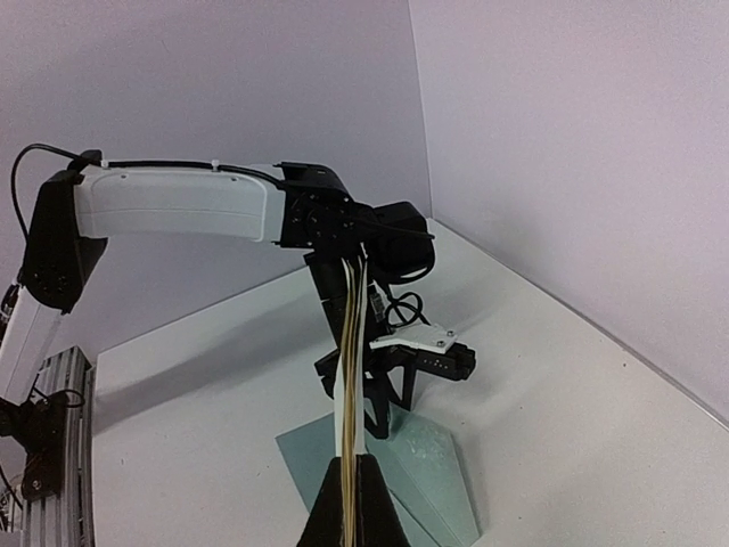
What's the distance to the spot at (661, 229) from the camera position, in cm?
Around 35.3 cm.

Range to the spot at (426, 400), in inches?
Around 17.4 in.

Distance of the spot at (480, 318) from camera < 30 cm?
No

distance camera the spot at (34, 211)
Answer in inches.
About 9.5 in.

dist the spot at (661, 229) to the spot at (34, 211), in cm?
roughly 62.0 cm

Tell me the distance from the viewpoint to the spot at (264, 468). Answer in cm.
Its depth is about 39.6 cm.

